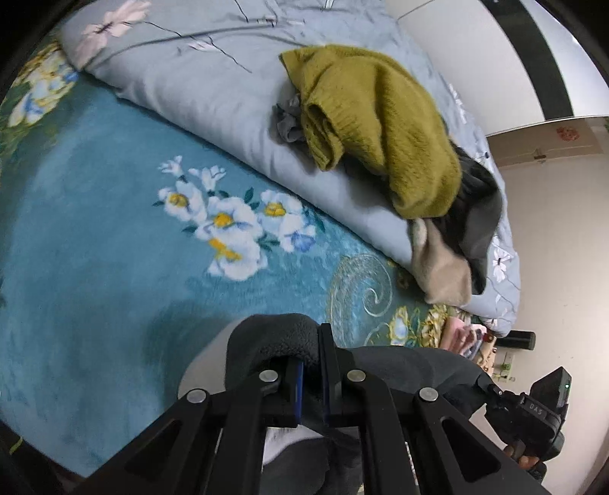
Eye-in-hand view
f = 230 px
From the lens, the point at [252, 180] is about 12.1 inches away.
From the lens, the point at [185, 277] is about 10.1 inches away.
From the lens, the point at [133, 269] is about 8.5 inches away.
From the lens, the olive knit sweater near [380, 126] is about 10.1 inches away.
